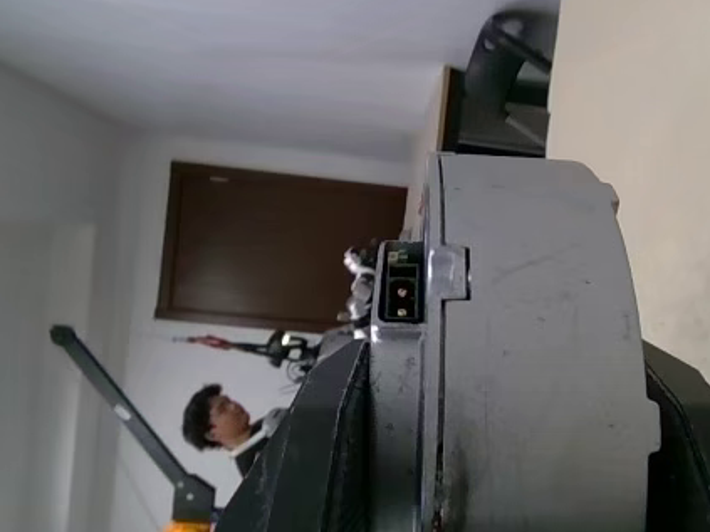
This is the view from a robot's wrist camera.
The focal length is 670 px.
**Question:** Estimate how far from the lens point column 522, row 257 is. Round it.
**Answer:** 8 cm

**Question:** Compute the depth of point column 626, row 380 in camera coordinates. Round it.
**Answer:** 7 cm

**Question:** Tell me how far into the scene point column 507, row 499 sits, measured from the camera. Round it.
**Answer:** 7 cm

